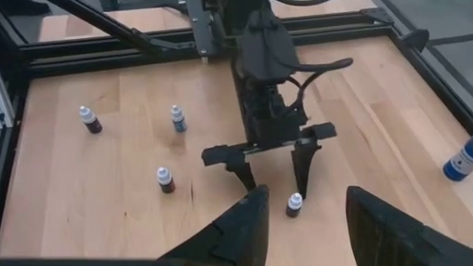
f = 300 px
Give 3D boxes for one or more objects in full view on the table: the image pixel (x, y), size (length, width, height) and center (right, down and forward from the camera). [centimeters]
small dropper bottle: [165, 180], [1.7, 1.6, 4.0], [-9.2, 6.7, 41.7] cm
small dropper bottle: [87, 116], [1.8, 1.5, 4.2], [-21.6, -1.5, 48.8] cm
blue glue bottle: [177, 117], [1.8, 1.7, 4.0], [-8.6, -1.9, 48.7] cm

